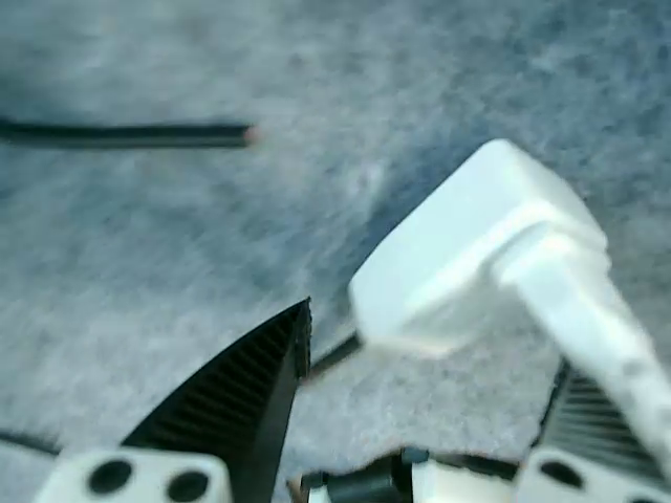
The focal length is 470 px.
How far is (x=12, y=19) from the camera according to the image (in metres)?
0.105

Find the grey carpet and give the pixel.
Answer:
[157, 262]

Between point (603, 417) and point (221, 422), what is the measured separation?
0.068 meters

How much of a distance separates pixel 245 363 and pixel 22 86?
3.32 inches

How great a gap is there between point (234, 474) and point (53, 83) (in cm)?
9.7

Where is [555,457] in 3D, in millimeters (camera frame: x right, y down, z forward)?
(33, 31, 71)

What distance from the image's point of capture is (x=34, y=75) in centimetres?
11.2

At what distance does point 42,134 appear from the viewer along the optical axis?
11.8cm

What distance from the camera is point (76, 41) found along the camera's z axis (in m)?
0.109

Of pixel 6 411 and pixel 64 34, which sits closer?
pixel 64 34

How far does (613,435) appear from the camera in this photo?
0.254 feet

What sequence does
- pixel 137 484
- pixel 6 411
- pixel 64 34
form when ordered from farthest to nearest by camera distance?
pixel 6 411 → pixel 64 34 → pixel 137 484

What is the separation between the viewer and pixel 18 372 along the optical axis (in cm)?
15.3

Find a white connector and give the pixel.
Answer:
(473,252)

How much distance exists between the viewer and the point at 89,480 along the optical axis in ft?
0.240

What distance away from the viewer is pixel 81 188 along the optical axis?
4.93 inches

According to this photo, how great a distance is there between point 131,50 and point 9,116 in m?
0.035

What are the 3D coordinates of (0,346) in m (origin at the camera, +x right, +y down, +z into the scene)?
(-0.104, 0.030, 0.148)
